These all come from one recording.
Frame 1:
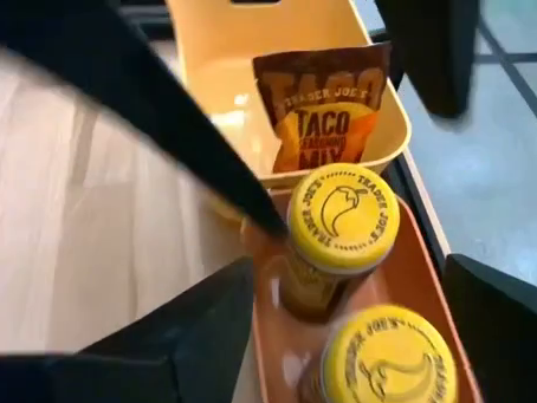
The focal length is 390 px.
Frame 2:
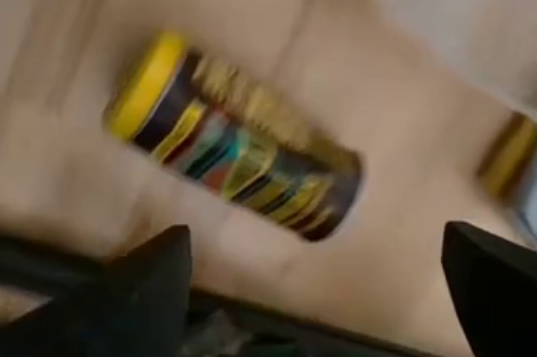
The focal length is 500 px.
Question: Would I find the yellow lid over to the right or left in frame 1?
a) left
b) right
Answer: b)

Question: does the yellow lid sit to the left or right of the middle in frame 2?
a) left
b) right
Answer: a)

